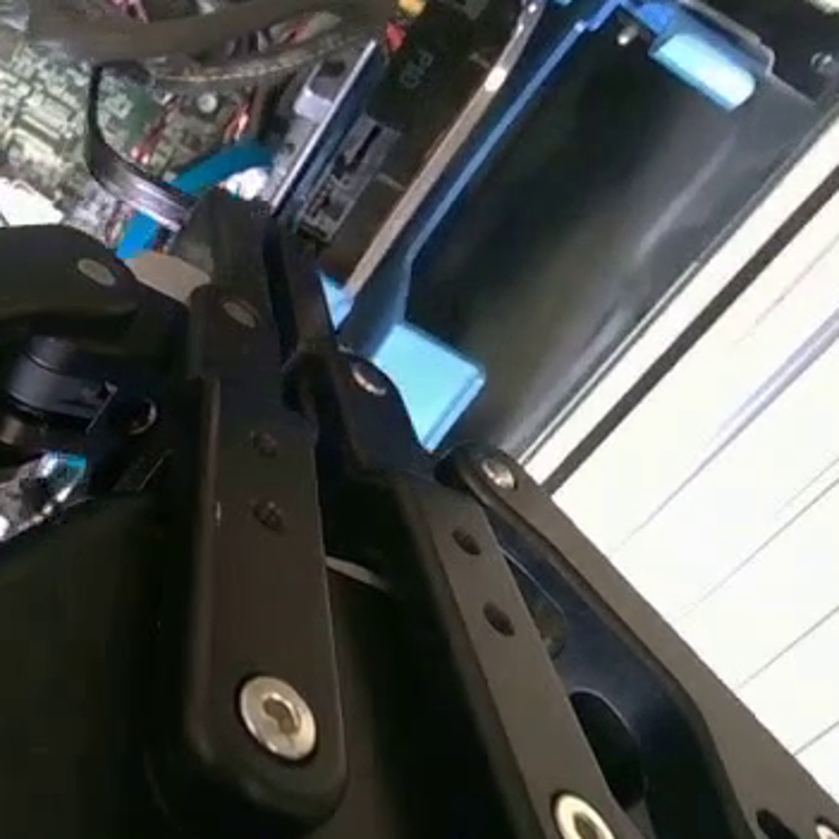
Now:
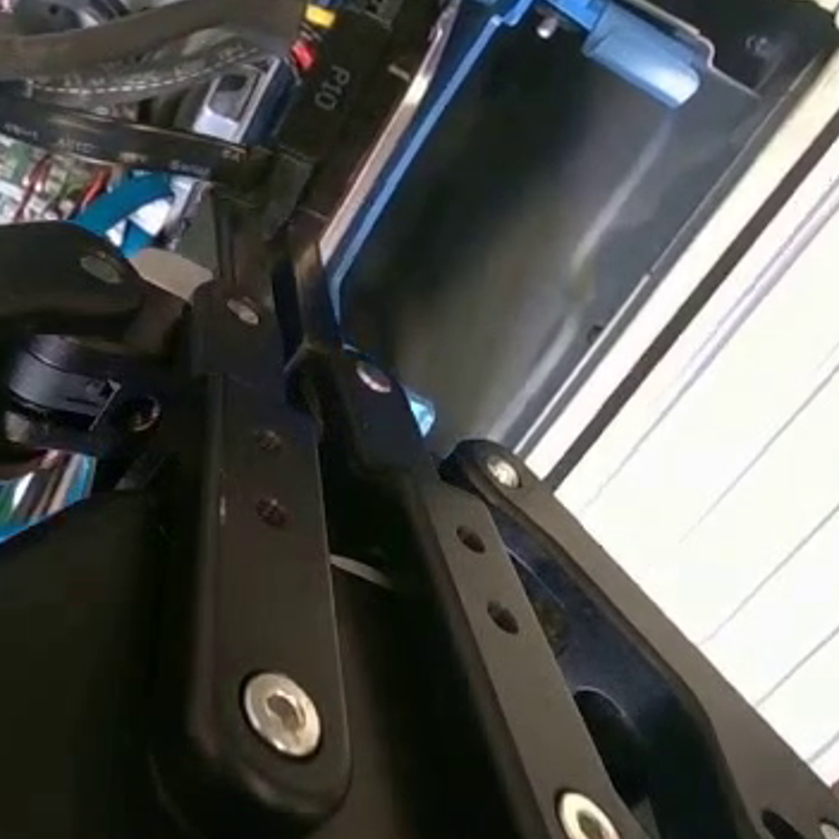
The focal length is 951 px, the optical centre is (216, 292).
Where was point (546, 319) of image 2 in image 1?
[603, 303]
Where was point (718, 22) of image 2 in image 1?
[778, 34]
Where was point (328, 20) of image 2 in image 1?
[418, 7]
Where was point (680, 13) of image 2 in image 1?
[743, 22]
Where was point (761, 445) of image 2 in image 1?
[827, 482]
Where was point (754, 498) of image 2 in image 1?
[815, 534]
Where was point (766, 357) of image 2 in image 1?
out of view
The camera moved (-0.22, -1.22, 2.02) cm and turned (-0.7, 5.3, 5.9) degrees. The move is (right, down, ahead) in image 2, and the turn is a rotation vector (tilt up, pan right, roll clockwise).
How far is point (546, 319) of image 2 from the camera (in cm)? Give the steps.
Same point in image 1: (603, 303)
Lens distortion: small
With the camera's turn undone = (603, 303) rotated by (0.7, -5.3, -5.9) degrees = (503, 257)
Parallax in y = 257 - 319 = -62 px
Pixels from centre = 257 - 292 = -35 px
Depth = (focal length · move down - pixels from centre · move ahead) / parallax = (951 · (-1.22) - (-35) · 2.02) / (-62) = (-1160.22 - (-70.7)) / (-62) = -1089.52 / (-62) = 17.6 cm
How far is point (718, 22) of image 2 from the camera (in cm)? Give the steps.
Same point in image 1: (778, 34)
Lens distortion: small
With the camera's turn undone = (778, 34) rotated by (0.7, -5.3, -5.9) degrees = (639, -16)
Parallax in x = 639 - 718 = -79 px
Pixels from centre = 639 - 216 = 423 px
Depth = (focal length · move right - pixels from centre · move ahead) / parallax = (951 · (-0.22) - 423 · 2.02) / (-79) = (-209.22 - 854.46) / (-79) = -1063.68 / (-79) = 13.5 cm
